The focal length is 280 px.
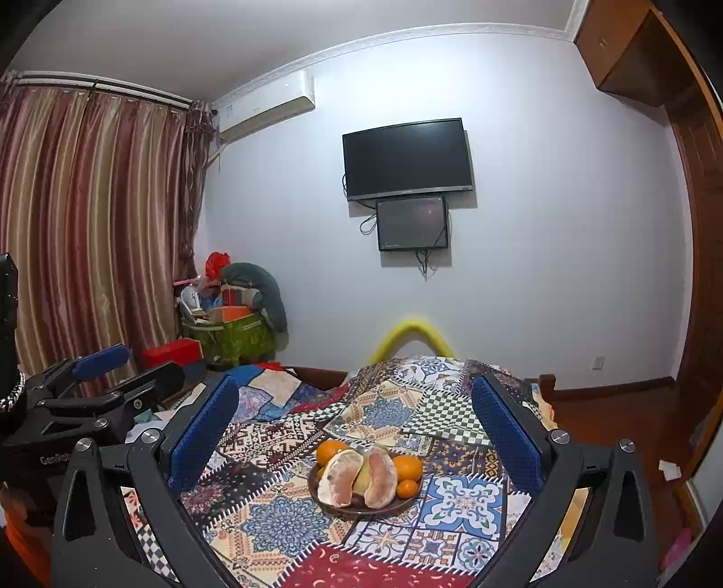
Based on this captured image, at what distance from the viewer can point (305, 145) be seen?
1.674 meters

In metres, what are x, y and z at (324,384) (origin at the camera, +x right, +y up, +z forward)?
(-0.123, -0.361, 1.163)

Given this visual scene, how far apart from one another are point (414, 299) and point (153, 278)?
172.9cm

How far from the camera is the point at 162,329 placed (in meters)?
1.601

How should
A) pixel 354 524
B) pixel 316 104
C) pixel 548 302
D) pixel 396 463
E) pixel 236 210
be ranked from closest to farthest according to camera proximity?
pixel 354 524
pixel 396 463
pixel 548 302
pixel 316 104
pixel 236 210

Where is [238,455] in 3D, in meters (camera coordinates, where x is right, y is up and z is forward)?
(-0.236, -0.322, 0.481)

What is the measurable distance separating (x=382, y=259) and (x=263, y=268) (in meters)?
0.873

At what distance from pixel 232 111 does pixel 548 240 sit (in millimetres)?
2391

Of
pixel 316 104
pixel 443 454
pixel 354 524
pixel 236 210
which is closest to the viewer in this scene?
pixel 354 524

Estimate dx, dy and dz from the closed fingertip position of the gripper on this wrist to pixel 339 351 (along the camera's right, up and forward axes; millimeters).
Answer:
(-92, -305, 1707)

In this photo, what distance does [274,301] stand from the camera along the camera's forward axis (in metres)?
1.827

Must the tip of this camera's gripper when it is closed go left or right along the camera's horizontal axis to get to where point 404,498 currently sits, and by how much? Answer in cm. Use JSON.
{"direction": "right", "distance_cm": 7.7}

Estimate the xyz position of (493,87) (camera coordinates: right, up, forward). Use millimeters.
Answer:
(847, 1274, 1162)

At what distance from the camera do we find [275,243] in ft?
6.142

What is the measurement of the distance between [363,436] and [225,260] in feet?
6.121

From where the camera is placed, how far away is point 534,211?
1.253 m

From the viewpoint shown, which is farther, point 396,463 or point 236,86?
point 236,86

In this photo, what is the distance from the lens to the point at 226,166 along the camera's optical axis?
1946 mm

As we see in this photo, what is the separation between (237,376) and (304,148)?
1472 millimetres

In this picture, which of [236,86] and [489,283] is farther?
[236,86]

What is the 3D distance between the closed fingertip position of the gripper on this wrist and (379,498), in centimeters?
33.4

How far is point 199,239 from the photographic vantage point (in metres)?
2.054

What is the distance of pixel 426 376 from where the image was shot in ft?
2.458

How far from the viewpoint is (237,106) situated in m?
1.672

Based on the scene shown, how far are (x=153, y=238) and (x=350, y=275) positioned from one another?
4.662ft

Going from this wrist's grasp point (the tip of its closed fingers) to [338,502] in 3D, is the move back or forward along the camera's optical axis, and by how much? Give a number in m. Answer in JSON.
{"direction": "forward", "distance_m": 0.205}

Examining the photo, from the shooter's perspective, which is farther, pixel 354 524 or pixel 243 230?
pixel 243 230
